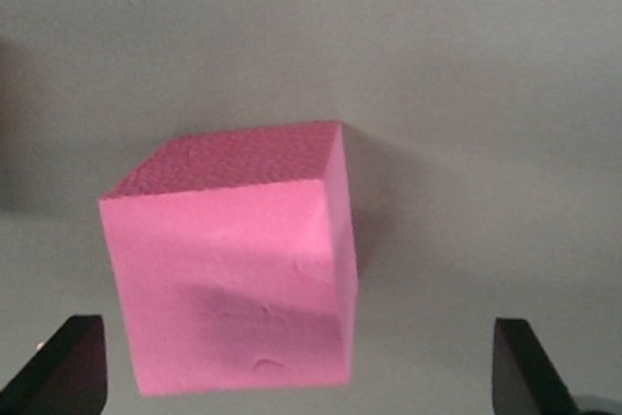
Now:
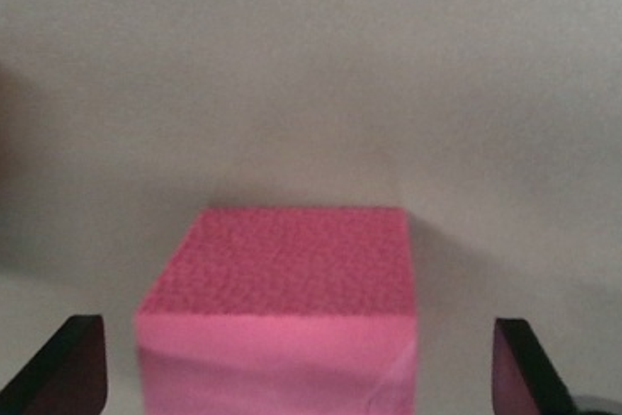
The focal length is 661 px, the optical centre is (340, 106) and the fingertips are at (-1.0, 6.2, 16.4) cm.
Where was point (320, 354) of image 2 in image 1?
[250, 218]
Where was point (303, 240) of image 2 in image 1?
[247, 146]
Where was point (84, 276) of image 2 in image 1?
[78, 208]
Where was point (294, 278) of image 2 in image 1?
[232, 167]
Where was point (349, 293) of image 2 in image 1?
[273, 171]
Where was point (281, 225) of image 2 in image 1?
[232, 140]
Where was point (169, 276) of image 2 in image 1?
[131, 177]
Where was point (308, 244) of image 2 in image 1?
[250, 148]
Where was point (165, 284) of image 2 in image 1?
[127, 182]
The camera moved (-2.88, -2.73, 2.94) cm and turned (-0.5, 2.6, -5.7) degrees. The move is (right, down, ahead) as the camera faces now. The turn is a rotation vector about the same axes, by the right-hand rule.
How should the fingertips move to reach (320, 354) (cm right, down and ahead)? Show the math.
Match in image 1: (250, 218)
Lens distortion: small
Corrected for the turn = (250, 218) rotated by (0.5, -2.6, 5.7) degrees = (209, 202)
Parallax in y = 202 - 354 = -152 px
Pixels from centre = 202 - 106 = 96 px
Depth = (focal length × move down - pixels from centre × move ahead) / parallax = (661 × (-2.73) - 96 × 2.94) / (-152) = (-1804.53 - 282.24) / (-152) = -2086.77 / (-152) = 13.7 cm
Right of the camera = (x - centre x) × depth / focal length = (320 - 340) × 13.7 / 661 = -0.4 cm
Down from the camera = (y - centre y) × depth / focal length = (354 - 106) × 13.7 / 661 = 5.1 cm
From the fingertips = (right, down, depth) - fingertips = (-0.4, 5.1, 13.7) - (-1.0, 6.2, 16.4) = (0.6, -1.1, -2.7) cm
Would closing now pinch that exact spot? maybe
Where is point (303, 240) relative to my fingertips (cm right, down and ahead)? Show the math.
Match in image 1: (247, 146)
Lens distortion: small
Corrected for the turn = (247, 146) rotated by (0.5, -2.6, 5.7) degrees = (213, 130)
Parallax in y = 130 - 240 = -110 px
Pixels from centre = 130 - 106 = 24 px
Depth = (focal length × move down - pixels from centre × move ahead) / parallax = (661 × (-2.73) - 24 × 2.94) / (-110) = (-1804.53 - 70.56) / (-110) = -1875.09 / (-110) = 17.0 cm
Right of the camera = (x - centre x) × depth / focal length = (303 - 340) × 17.0 / 661 = -1.0 cm
Down from the camera = (y - centre y) × depth / focal length = (240 - 106) × 17.0 / 661 = 3.4 cm
From the fingertips = (right, down, depth) - fingertips = (-1.0, 3.4, 17.0) - (-1.0, 6.2, 16.4) = (0.0, -2.8, 0.6) cm
Would closing now pinch that exact spot? no
